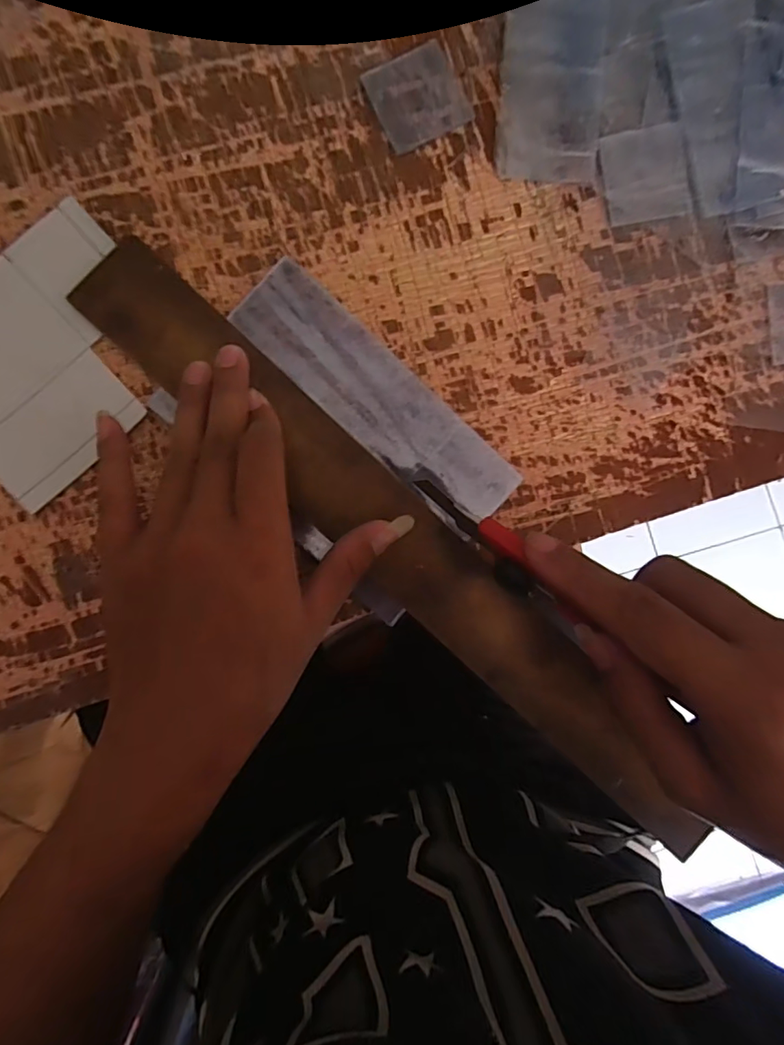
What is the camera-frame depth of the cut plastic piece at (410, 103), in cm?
27.4
